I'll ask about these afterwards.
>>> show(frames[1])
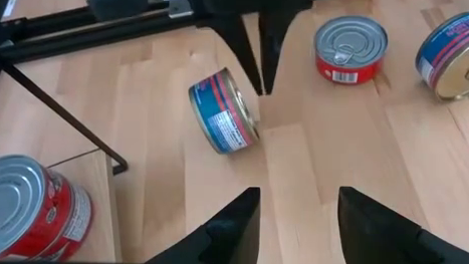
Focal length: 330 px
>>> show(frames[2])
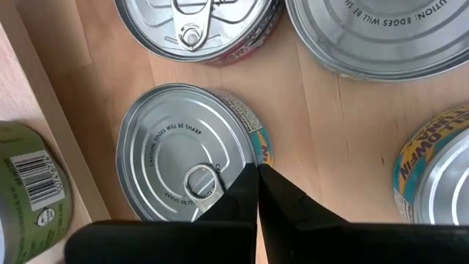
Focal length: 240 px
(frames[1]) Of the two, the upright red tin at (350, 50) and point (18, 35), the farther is point (18, 35).
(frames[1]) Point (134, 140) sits 40.7 centimeters from the camera.
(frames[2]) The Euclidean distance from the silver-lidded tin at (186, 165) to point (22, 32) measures 12.6 centimeters.
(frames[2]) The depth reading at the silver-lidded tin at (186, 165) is 12.5 centimeters.
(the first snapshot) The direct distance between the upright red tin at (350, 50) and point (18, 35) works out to 49.7 centimeters.
